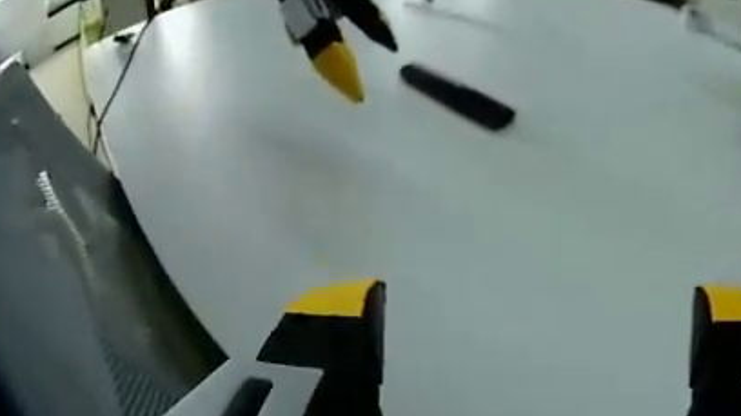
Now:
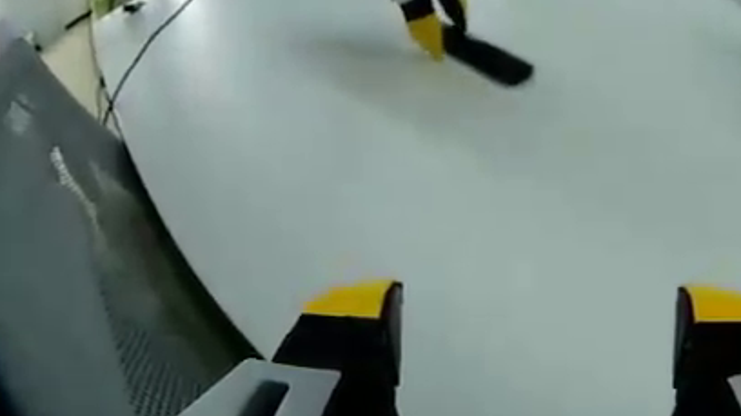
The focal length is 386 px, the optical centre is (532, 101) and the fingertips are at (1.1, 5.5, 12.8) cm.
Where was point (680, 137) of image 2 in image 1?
[659, 173]
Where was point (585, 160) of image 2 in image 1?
[567, 198]
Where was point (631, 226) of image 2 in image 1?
[613, 256]
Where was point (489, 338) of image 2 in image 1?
[477, 360]
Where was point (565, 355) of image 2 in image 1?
[553, 376]
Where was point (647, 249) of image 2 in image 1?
[630, 277]
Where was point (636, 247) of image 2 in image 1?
[619, 276]
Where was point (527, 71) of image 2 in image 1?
[509, 114]
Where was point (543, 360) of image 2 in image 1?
[531, 381]
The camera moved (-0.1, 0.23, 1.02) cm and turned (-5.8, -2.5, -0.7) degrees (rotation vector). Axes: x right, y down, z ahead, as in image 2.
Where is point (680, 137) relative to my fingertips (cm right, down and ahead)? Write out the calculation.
Same point in image 1: (659, 173)
Lens distortion: small
Corrected for the turn = (659, 173) rotated by (5.8, 2.5, 0.7) degrees = (675, 136)
Parallax in x = 675 - 680 = -5 px, too small to triangulate
Estimated depth ~ 33.4 cm
Right of the camera ~ 13.5 cm
Down from the camera ~ 3.3 cm
From the fingertips = (right, down, depth) - fingertips = (13.5, 3.3, 33.4) - (1.1, 5.5, 12.8) = (12.4, -2.2, 20.6) cm
Between the fingers? no
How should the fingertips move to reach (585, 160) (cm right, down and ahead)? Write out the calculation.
Same point in image 1: (567, 198)
Lens distortion: small
Corrected for the turn = (567, 198) rotated by (5.8, 2.5, 0.7) degrees = (582, 158)
Parallax in x = 582 - 585 = -3 px, too small to triangulate
Estimated depth ~ 29.1 cm
Right of the camera = (x - centre x) * depth / focal length = (585 - 532) * 29.1 / 386 = 4.0 cm
Down from the camera = (y - centre y) * depth / focal length = (160 - 101) * 29.1 / 386 = 4.4 cm
From the fingertips = (right, down, depth) - fingertips = (4.0, 4.4, 29.1) - (1.1, 5.5, 12.8) = (2.9, -1.1, 16.3) cm
Between the fingers? no
